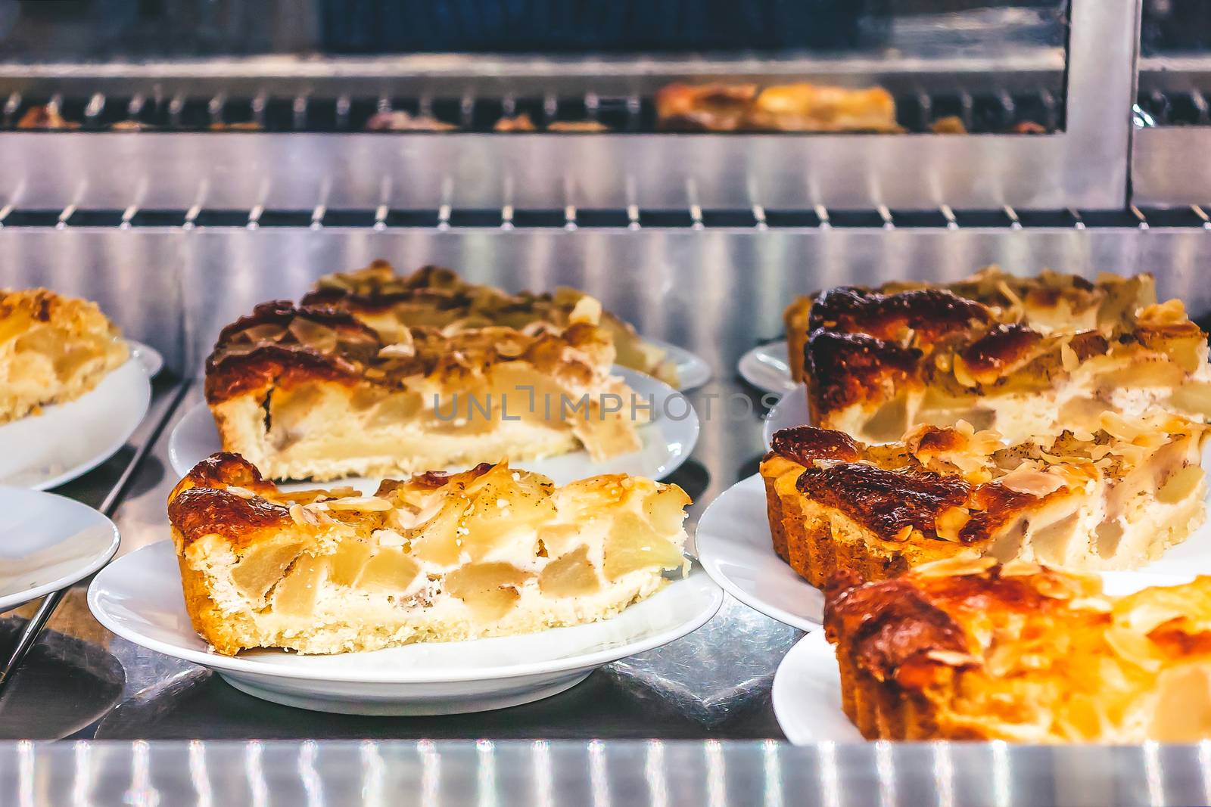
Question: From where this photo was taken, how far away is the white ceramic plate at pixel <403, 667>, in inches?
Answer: That's 25.1 in.

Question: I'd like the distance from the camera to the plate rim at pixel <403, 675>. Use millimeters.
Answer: 616 mm or so.

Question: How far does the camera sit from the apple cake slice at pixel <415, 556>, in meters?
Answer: Depth: 0.659 m.

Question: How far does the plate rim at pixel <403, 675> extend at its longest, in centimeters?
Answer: I make the plate rim at pixel <403, 675> about 17.5 cm.

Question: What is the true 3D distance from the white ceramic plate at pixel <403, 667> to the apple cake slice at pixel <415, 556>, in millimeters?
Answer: ~37 mm

